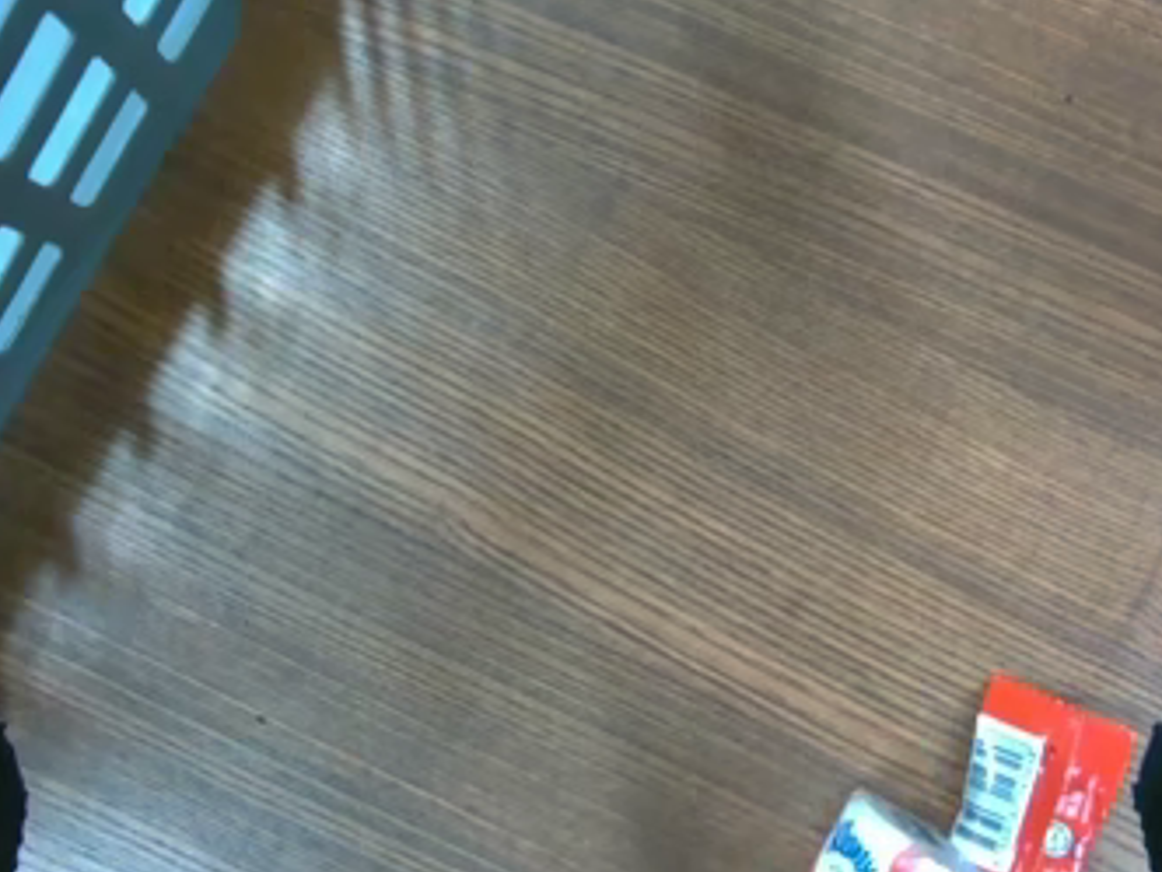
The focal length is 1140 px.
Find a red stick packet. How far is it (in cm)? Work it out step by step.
Position in the image: (1048, 768)
Edge pixels: (960, 817), (1083, 858)
Apparent size = sqrt((1083 - 960)^2 + (858 - 817)^2) = 130 px
Real size ≈ 3.0 cm
Depth = focal length * real size / apparent size = 1140 * 3.0 / 130 = 26.3 cm
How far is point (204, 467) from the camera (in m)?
0.285
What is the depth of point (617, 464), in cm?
28.4
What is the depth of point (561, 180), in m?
0.292
